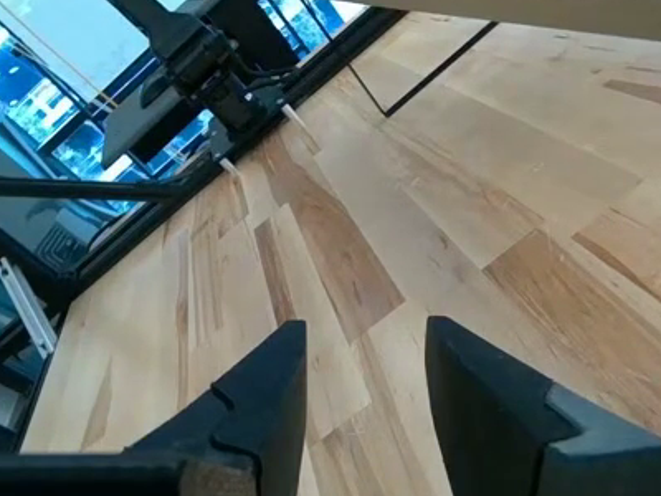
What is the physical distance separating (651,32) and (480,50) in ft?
1.32

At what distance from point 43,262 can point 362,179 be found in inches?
20.45

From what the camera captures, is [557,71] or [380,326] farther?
[557,71]

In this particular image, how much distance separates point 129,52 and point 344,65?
2.88 m

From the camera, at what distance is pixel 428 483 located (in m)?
0.23

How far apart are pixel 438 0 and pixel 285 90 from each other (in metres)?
0.57

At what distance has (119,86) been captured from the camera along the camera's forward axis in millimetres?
3233

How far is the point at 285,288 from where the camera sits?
1.374 ft

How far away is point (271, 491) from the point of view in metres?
0.07

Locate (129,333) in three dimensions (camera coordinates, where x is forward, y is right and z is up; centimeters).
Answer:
(55.6, -21.0, -8.9)

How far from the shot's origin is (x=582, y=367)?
0.23m

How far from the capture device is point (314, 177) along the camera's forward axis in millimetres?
524

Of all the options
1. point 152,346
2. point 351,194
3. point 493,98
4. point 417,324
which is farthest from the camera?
point 152,346

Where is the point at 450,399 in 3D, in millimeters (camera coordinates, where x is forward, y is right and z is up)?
(89, 20, -25)

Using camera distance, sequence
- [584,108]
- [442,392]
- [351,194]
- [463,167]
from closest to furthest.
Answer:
[442,392]
[584,108]
[463,167]
[351,194]

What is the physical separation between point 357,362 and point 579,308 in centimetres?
12.3

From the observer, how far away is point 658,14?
0.359ft

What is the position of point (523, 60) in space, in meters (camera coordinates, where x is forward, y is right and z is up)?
(0.428, 0.152, 0.149)

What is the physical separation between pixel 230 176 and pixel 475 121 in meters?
0.37

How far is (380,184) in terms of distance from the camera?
435 millimetres

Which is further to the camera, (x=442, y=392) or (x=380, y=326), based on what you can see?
(x=380, y=326)

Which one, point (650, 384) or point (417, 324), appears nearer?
point (650, 384)

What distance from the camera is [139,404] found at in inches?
17.21
